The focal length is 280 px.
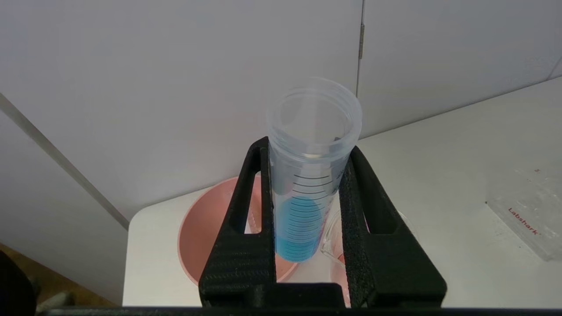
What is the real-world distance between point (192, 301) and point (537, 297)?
1.268ft

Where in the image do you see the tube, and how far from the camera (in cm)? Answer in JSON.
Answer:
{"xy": [308, 184], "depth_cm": 10.8}

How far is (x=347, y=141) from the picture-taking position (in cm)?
10.0

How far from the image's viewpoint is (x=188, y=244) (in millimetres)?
326

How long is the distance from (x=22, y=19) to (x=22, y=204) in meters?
0.25

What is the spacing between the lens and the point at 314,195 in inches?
4.43

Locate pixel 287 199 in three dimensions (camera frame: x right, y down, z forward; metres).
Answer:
(0.004, 0.018, 0.117)

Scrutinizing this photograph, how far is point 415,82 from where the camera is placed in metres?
0.44

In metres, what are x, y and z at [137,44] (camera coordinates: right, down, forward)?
(-0.143, -0.113, 0.285)

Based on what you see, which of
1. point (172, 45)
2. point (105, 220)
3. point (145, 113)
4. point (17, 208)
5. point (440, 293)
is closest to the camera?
point (440, 293)

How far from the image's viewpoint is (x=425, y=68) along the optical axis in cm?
42.5

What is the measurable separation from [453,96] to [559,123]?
6.30 inches

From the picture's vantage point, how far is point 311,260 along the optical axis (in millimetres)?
360

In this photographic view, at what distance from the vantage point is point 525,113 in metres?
0.48

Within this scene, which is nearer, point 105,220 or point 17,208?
point 17,208

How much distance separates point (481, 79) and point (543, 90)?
13.5cm

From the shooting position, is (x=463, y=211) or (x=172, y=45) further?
(x=463, y=211)

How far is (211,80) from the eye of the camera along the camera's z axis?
33.6cm
